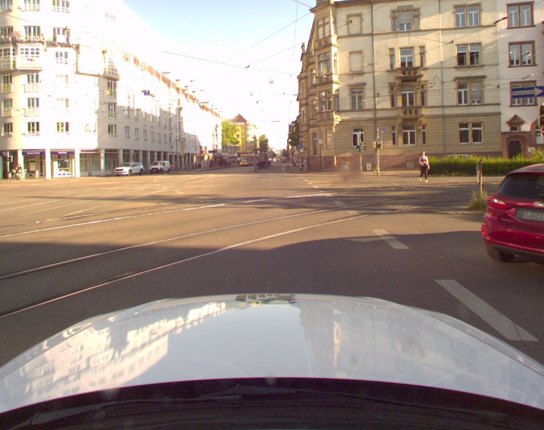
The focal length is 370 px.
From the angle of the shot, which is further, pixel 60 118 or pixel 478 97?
pixel 60 118

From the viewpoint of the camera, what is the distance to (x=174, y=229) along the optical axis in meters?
8.33

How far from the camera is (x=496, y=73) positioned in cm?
3508

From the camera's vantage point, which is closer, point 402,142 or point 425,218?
point 425,218

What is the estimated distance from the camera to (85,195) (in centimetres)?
1752

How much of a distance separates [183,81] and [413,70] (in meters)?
51.9

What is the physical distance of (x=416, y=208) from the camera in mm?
10723

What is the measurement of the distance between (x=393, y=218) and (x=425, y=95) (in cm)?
3241

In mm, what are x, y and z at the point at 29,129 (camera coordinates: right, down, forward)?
(-27770, -9539, 40207)

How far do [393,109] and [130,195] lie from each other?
2930 centimetres

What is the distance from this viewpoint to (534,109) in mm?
35034

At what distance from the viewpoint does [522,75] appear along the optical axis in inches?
1368

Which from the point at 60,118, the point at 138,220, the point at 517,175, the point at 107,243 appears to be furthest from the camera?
the point at 60,118

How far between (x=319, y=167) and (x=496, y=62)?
68.0 feet

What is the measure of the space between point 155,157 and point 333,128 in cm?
3387

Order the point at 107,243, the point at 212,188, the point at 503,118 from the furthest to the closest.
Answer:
the point at 503,118 > the point at 212,188 > the point at 107,243

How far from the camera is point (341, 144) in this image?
38442mm

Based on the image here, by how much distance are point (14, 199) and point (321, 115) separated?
2970cm

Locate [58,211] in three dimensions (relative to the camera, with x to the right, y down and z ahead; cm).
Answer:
(-696, -14, 1188)

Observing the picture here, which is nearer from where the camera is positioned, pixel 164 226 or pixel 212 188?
pixel 164 226

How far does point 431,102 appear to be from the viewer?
36.3m

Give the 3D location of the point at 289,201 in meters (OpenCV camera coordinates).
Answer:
(0.59, -0.51, 12.77)

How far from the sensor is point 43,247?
262 inches
